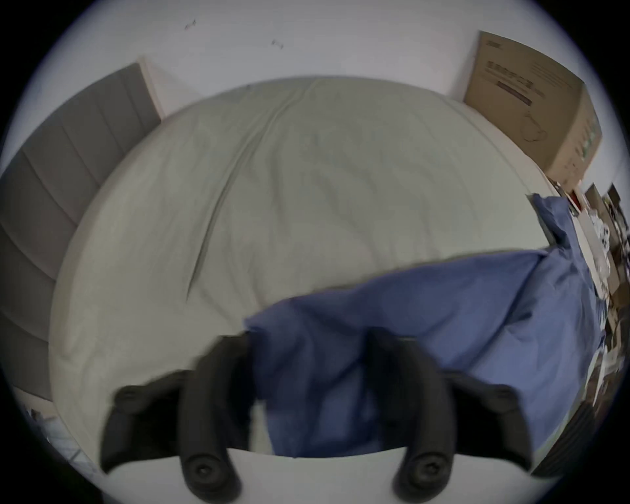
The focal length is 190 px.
The estimated depth of the spot at (348, 242) from the camera is 13.5 centimeters.
A straight line from the spot at (231, 159) to the spot at (423, 304) would be 25.3 centimeters long.
In camera coordinates, the spot at (231, 159) has a depth of 20.1 centimeters.
Looking at the spot at (363, 159) and the spot at (423, 304), the one further back is the spot at (363, 159).
The estimated depth of the spot at (177, 126) from the camera is 35.3 centimeters.
As the crow flies, the spot at (210, 120) to the spot at (363, 159) is 37.3 centimeters.
In camera coordinates, the spot at (270, 96) has a depth of 35.6 centimeters.
